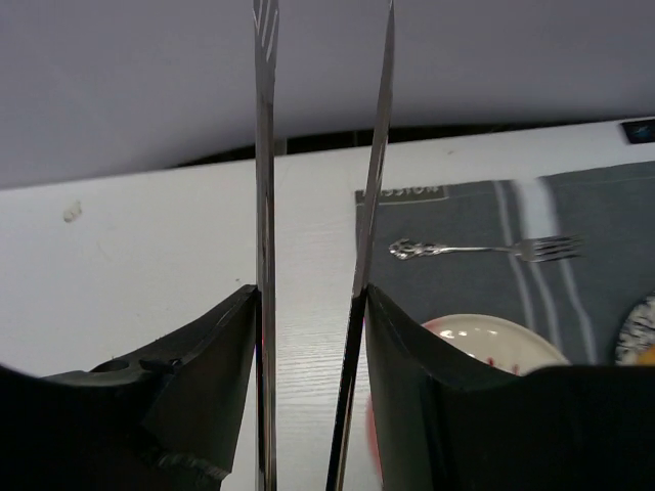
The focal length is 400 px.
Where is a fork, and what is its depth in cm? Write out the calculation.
Pixel: (556, 248)
Edges: (390, 251), (578, 248)
Apparent size = √((578 − 390)² + (251 − 248)²) = 188 px
Physical size ≈ 20.1 cm
Depth = focal length × physical size / apparent size = 400 × 20.1 / 188 = 42.8 cm
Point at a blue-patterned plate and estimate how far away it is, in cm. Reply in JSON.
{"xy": [638, 331], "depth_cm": 37.5}
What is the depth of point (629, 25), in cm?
38.4
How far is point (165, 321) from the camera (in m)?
0.46
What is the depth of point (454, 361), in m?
0.08
